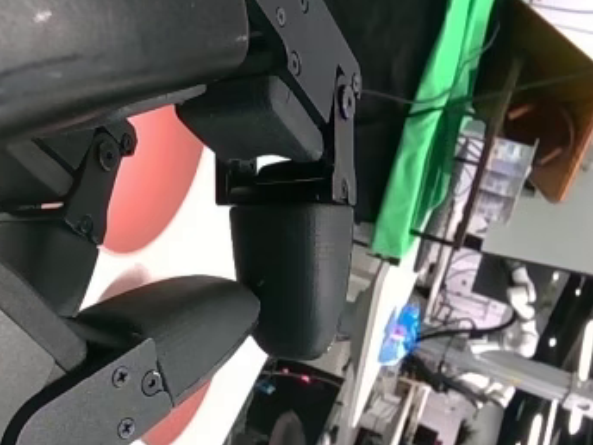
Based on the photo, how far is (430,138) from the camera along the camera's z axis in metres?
1.03

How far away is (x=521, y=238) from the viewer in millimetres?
1416

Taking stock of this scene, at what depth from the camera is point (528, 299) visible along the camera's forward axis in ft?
8.19

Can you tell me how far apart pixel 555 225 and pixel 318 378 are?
1545mm

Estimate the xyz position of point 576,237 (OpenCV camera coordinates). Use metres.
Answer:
(0.570, 0.031, 1.420)

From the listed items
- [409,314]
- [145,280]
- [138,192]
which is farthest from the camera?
[409,314]

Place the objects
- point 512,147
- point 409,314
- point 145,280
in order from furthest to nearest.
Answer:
point 409,314 → point 512,147 → point 145,280

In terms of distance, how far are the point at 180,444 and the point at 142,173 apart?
34.9cm

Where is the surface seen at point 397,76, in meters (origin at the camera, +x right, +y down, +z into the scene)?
(0.141, -0.205, 0.976)

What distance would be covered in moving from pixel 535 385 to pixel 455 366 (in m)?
0.29

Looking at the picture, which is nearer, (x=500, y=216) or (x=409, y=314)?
(x=500, y=216)

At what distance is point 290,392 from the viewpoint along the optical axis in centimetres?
274.3

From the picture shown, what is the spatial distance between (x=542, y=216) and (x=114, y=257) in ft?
3.91

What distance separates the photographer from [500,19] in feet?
4.06

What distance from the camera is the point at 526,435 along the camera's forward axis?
5.47 meters

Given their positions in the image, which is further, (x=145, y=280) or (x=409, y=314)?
(x=409, y=314)

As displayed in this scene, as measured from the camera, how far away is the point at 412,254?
149.2cm

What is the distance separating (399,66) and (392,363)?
0.81 meters

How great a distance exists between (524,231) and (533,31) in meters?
0.42

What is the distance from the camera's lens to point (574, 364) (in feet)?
17.95

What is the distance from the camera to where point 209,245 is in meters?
0.59

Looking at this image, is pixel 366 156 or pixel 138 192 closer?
pixel 138 192

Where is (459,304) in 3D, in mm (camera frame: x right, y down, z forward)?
(770, 391, 3281)
